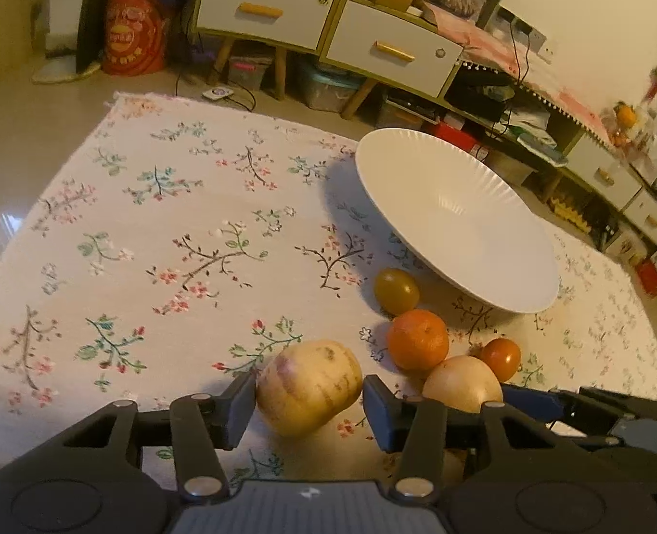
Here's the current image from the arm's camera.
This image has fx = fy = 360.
Checking the spot at (252, 206) against the streaked yellow fruit at (309, 392), the one with less depth is the streaked yellow fruit at (309, 392).
The estimated distance from the spot at (586, 322) to the streaked yellow fruit at (309, 392) is 13.8 in.
Of the spot at (420, 349) and the spot at (586, 322), the shallower in depth is the spot at (420, 349).
Of the spot at (230, 173) and the spot at (338, 427), the camera is farther from the spot at (230, 173).
Depth-wise, the spot at (24, 171) exceeds the spot at (105, 244) by 15.9 in.
The segment joining the spot at (420, 349) and the spot at (105, 244) has a length of 7.9 in.
